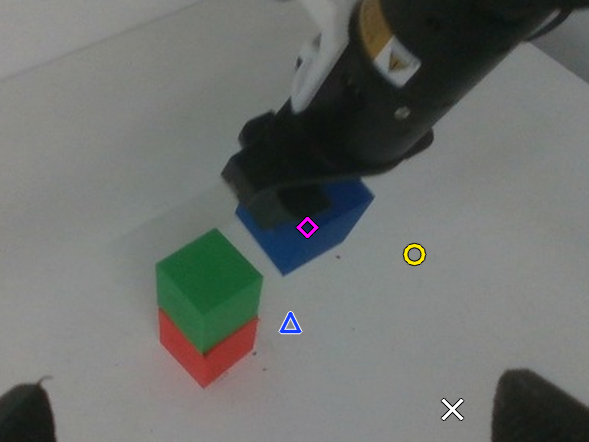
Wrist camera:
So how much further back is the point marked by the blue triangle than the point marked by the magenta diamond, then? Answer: Approx. 172 mm.
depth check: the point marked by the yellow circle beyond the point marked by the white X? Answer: Yes.
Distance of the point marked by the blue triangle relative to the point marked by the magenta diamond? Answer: Approx. 189 mm.
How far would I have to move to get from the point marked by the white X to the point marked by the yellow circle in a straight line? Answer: Approx. 140 mm.
